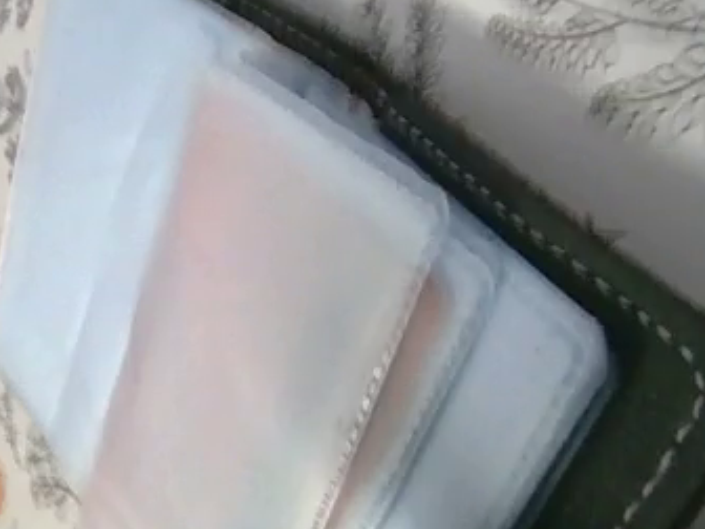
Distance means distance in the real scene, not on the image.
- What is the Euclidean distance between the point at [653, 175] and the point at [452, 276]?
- Approximately 0.022 m.
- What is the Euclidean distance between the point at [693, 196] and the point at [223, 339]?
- Approximately 0.063 m.
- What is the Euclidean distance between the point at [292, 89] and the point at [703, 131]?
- Approximately 0.051 m.
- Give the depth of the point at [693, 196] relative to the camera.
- It's about 0.094 m away.
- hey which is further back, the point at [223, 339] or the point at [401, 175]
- The more distant is the point at [223, 339].
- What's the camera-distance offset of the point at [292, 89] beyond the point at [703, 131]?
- It's 0.027 m deeper.
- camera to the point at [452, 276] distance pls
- Around 0.101 m.
